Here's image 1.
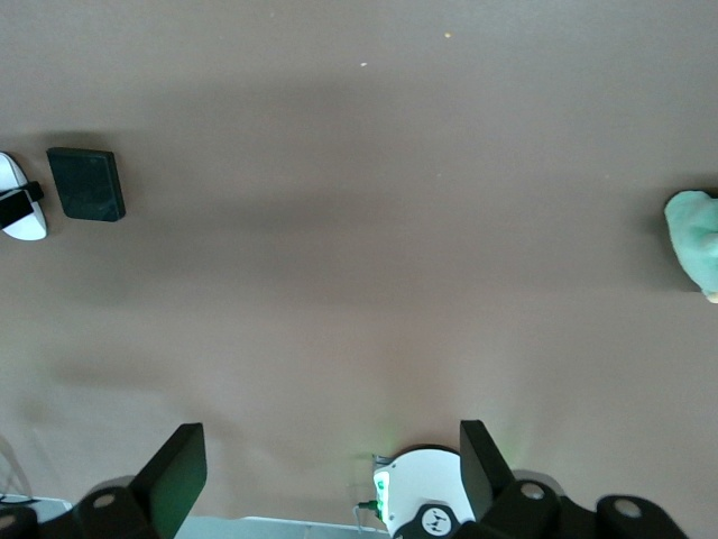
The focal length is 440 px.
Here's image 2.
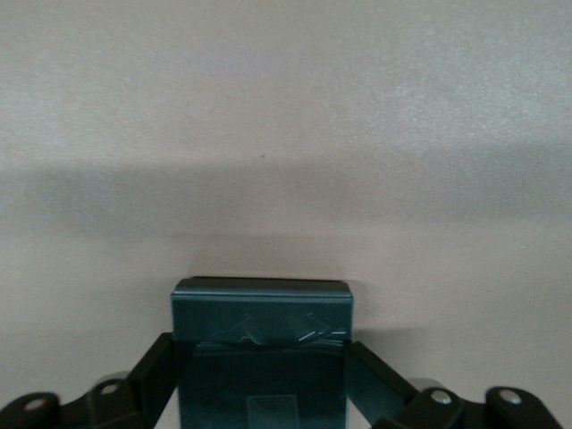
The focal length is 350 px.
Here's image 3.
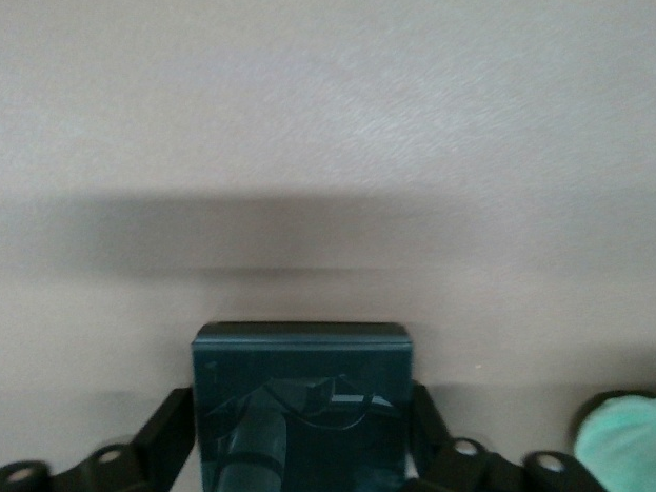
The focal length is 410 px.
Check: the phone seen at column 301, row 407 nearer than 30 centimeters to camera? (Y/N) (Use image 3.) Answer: Y
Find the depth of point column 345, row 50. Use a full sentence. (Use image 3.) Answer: Seen from the camera, point column 345, row 50 lies at a depth of 12.7 centimeters.
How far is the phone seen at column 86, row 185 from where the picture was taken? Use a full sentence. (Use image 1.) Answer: In camera coordinates, the phone seen at column 86, row 185 has a depth of 50.4 centimeters.
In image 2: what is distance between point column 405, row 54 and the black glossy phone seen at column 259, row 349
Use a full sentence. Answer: Going straight from point column 405, row 54 to the black glossy phone seen at column 259, row 349 covers 12.4 centimeters.
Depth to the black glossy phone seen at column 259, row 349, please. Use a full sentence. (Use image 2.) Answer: The z-distance from the camera to the black glossy phone seen at column 259, row 349 is 13.3 centimeters.
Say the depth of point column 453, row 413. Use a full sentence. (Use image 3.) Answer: From the lens, point column 453, row 413 is about 14.8 centimeters away.
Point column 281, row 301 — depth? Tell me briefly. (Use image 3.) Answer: The depth at point column 281, row 301 is 14.1 centimeters.
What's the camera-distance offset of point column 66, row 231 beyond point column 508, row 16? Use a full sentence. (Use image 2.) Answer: With point column 508, row 16 set to zero depth, point column 66, row 231 sits at 2.1 centimeters.
